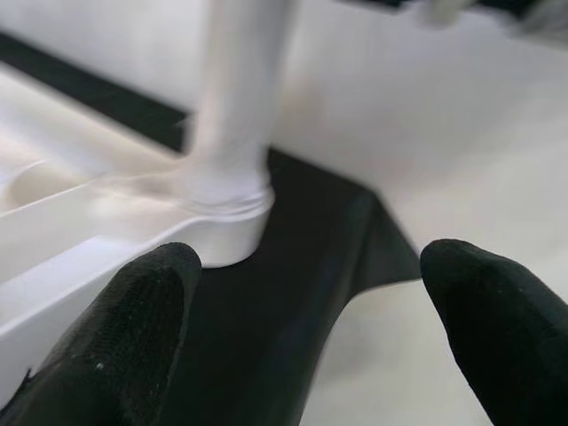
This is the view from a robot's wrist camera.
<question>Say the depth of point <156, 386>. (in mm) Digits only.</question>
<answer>68</answer>
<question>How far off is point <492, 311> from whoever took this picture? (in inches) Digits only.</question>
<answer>2.8</answer>
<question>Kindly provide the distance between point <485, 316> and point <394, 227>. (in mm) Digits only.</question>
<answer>345</answer>
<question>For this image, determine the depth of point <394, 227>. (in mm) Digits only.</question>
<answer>410</answer>
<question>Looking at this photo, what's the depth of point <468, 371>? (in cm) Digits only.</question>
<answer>8.1</answer>
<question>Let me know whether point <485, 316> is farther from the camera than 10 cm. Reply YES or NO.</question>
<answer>NO.</answer>
